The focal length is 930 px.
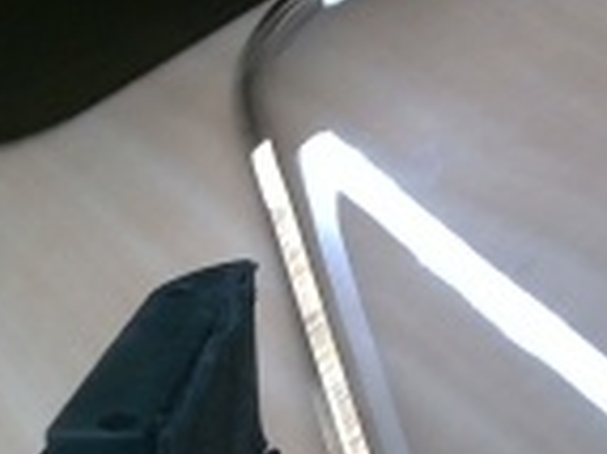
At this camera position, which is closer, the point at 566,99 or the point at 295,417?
the point at 295,417

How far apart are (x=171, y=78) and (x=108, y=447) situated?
148 mm

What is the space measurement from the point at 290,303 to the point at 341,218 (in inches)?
0.79

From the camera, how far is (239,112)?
19.6cm

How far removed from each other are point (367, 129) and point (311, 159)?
13mm

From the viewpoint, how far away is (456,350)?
152mm

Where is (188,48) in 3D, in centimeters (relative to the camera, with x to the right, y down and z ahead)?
(-2.5, -3.9, 21.0)

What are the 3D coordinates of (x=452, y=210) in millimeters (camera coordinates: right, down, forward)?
(28, -3, 169)

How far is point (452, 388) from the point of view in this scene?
5.81 inches

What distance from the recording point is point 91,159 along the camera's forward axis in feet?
0.642

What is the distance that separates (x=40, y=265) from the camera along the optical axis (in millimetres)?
181

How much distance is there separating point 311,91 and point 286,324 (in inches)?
2.21

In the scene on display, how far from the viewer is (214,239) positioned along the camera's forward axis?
176 mm

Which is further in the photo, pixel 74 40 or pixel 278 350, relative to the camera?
pixel 74 40

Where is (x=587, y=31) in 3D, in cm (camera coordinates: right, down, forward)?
(6.0, -4.1, 19.0)

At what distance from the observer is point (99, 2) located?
0.621 ft

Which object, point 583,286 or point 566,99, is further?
point 566,99

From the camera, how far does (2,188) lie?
19.6 centimetres

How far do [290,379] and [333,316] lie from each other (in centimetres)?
1.4

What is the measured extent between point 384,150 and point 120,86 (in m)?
0.061

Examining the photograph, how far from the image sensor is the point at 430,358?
0.497 feet
